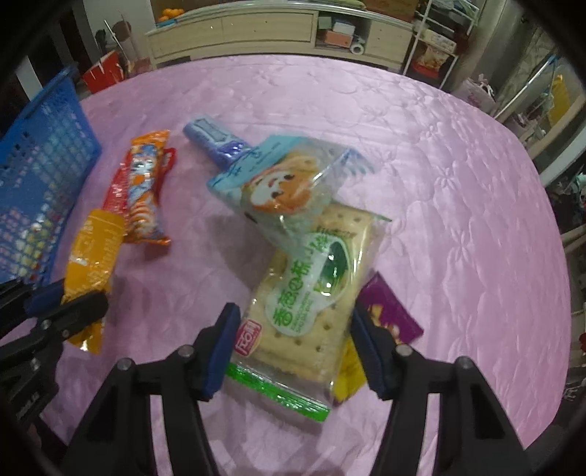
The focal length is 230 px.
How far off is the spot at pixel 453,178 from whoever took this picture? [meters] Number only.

0.177

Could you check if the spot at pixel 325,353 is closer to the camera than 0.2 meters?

Yes

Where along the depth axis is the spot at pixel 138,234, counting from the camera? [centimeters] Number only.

12.6

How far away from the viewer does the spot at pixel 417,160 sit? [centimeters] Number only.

18.1

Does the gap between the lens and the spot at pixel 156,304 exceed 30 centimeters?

No

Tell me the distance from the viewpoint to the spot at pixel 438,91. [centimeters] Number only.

24.7

